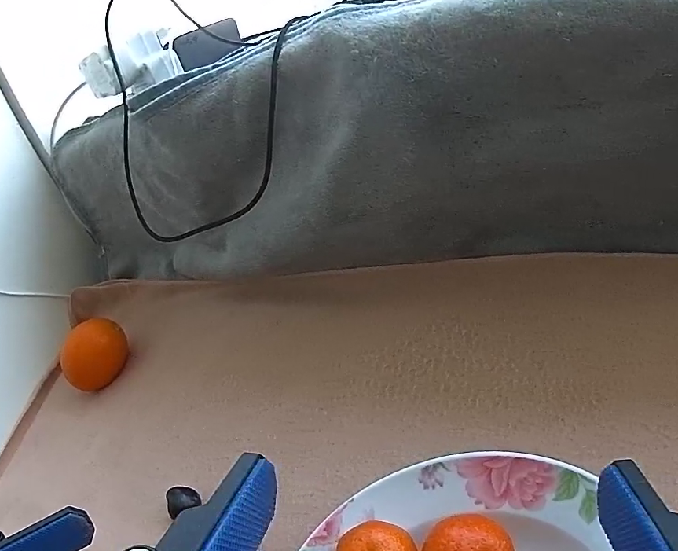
How far from the camera would you say the spot at [415, 244] is? No need to be exact.
approximately 329 mm
Which has the larger depth value, the spot at [513, 78] or the spot at [449, 188]?
the spot at [449, 188]
Estimate depth: the spot at [389, 268]. No need to be exact.
approximately 374 mm
Tell me whether the spot at [263, 407] is closer to the camera than the spot at [279, 511].
no
Give an estimate of the distance between the spot at [263, 407] and the spot at [449, 188]. No need to be exact.
approximately 192 mm
Work out how far the spot at [99, 85] is from the camera's viewpoint. No need to be exact.
approximately 417 mm
